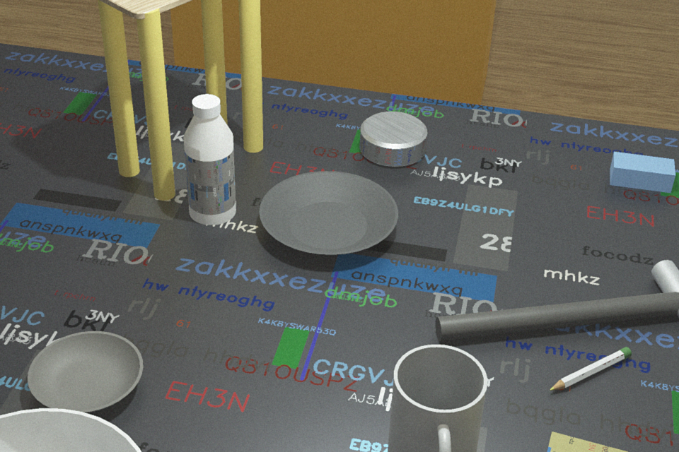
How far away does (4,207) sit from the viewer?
1239 millimetres

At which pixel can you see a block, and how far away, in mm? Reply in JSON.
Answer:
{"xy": [642, 171], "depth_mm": 1287}

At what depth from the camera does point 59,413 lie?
0.892m

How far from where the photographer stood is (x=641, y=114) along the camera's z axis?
279.0 cm

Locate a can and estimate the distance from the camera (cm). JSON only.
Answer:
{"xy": [393, 139], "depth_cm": 131.2}

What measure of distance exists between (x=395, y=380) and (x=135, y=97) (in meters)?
0.707

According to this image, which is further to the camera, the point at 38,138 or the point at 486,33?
the point at 486,33

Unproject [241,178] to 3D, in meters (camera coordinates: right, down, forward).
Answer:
(-0.121, -0.059, 1.298)

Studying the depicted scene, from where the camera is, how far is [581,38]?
312.4cm

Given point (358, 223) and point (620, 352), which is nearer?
point (620, 352)

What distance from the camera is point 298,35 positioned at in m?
2.660

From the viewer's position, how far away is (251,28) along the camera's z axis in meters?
1.237

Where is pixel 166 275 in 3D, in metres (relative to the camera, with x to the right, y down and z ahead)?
(-0.189, 0.054, 1.150)

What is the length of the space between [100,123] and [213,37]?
0.209 m

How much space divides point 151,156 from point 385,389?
1.340ft

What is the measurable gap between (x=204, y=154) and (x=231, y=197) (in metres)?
0.076

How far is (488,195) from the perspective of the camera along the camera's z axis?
1284mm

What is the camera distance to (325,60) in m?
2.687

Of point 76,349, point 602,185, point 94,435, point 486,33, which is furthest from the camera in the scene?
point 486,33
